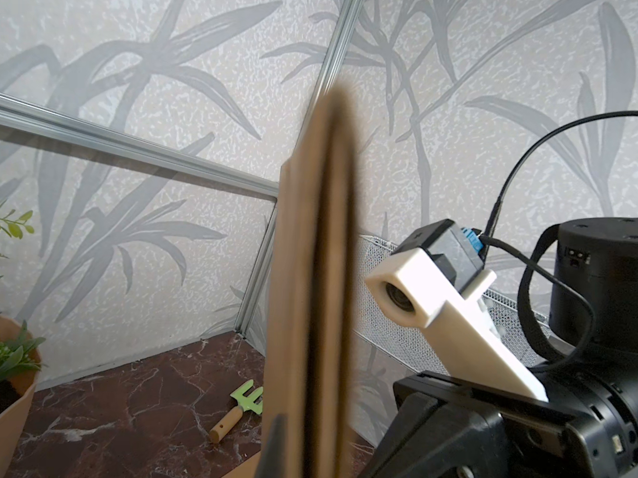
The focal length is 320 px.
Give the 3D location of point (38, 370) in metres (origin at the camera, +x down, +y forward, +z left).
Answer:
(0.119, 0.281, 0.270)

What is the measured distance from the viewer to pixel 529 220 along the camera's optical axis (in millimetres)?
636

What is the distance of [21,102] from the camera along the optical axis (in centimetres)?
33.7

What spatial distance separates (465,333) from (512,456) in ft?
0.166

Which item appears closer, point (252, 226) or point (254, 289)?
point (252, 226)

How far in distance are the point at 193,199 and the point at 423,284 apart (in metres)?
0.582

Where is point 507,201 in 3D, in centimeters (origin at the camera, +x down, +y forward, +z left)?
(-6.7, 65.4, -36.2)

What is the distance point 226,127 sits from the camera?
639 millimetres

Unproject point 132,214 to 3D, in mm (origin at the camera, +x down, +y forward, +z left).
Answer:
(-40, 537, 329)

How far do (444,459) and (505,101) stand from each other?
699mm

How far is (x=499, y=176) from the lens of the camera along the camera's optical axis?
66.1cm

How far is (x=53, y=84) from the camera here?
1.260 ft

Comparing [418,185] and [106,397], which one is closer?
[106,397]

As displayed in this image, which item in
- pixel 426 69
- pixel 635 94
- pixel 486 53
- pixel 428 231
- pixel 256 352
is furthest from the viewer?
pixel 256 352

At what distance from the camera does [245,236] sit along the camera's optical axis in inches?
32.15

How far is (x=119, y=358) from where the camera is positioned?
1.991 ft

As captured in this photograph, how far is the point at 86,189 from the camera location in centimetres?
46.0

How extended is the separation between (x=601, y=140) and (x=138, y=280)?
872 millimetres

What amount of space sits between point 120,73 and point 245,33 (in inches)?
9.87

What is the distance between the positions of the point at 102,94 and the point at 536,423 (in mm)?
563

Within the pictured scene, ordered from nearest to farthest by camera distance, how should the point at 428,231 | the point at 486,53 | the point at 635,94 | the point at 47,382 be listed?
the point at 428,231
the point at 47,382
the point at 635,94
the point at 486,53

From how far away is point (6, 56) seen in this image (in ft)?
1.118
